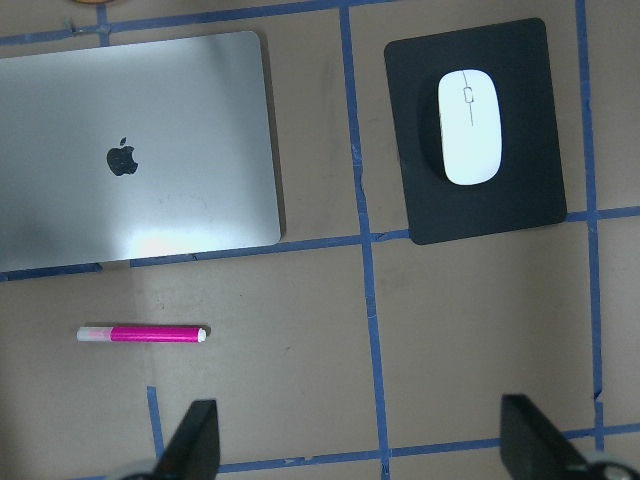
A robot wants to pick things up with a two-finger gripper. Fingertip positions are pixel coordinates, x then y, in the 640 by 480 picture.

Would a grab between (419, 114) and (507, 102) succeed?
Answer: Yes

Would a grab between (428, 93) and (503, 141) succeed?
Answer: Yes

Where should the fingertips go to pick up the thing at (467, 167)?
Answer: [[426, 132], [504, 125]]

